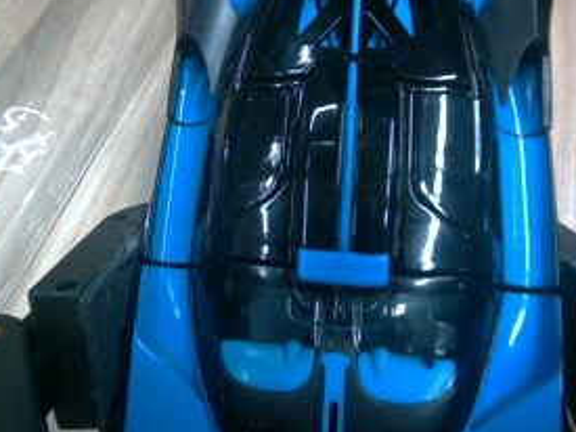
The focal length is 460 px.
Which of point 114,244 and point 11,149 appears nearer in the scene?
point 114,244

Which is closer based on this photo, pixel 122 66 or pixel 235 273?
pixel 235 273

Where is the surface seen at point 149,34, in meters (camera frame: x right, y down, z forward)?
(-0.043, -0.056, 0.140)

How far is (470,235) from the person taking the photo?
6.6 centimetres

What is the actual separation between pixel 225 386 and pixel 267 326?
0.43 inches

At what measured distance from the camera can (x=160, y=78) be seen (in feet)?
0.434

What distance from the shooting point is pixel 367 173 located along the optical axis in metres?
0.067

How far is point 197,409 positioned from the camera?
0.066 meters

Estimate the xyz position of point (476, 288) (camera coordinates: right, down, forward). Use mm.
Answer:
(27, 10, 66)

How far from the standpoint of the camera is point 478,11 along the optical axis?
72 mm

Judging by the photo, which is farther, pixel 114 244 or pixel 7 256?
pixel 7 256

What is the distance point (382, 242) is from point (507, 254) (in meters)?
0.019

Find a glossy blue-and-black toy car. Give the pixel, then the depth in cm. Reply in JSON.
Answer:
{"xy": [352, 227], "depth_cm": 6.6}

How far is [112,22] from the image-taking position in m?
0.142

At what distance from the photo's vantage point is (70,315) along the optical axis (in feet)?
0.208

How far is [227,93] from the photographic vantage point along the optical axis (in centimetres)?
7.3

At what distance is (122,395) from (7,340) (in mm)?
19

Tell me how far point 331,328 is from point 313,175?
0.022 meters
